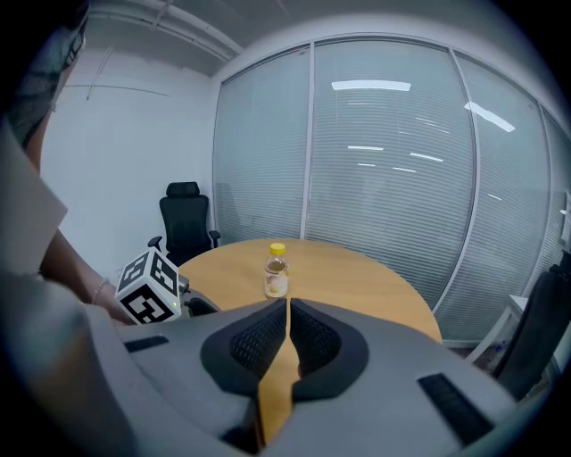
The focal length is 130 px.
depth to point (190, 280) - 41.7 cm
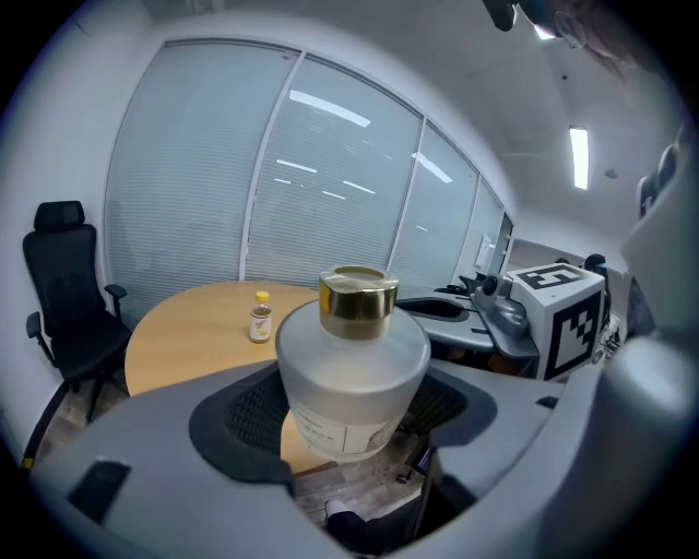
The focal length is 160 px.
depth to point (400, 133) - 101.3 cm
